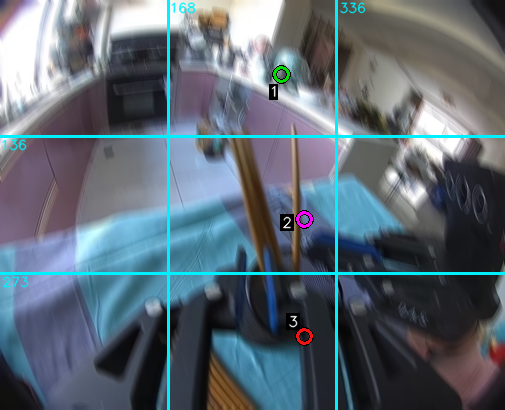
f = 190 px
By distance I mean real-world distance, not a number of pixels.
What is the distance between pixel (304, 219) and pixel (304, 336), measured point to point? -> 30.9 cm
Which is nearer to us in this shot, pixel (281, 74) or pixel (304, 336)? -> pixel (304, 336)
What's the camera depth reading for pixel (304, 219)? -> 35.3 cm
